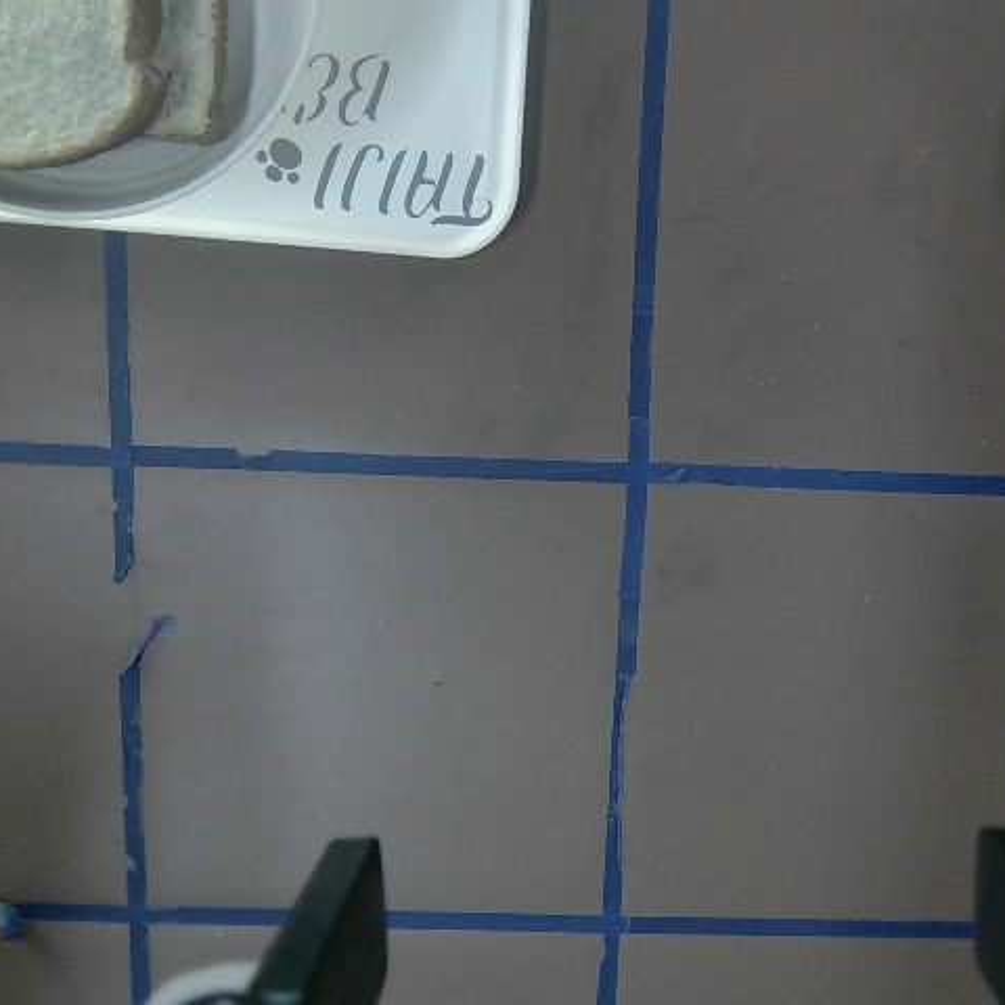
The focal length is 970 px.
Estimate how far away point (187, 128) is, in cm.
37.8
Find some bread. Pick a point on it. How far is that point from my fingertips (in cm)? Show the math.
Where the fingertips would meet: at (672, 853), depth ≈ 16.0 cm
Bread: at (189, 53), depth ≈ 37.4 cm
Forward = object depth − fingertip depth = 37.4 − 16.0 = 21.4 cm
Right of the fingertips ≈ -17.1 cm
Down from the fingertips ≈ -23.1 cm
Straight-line distance = √(forward² + right² + down²) = √(21.4² + (-17.1)² + (-23.1)²) = 35.8 cm
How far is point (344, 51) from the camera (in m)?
0.43
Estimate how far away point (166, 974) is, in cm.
50.5
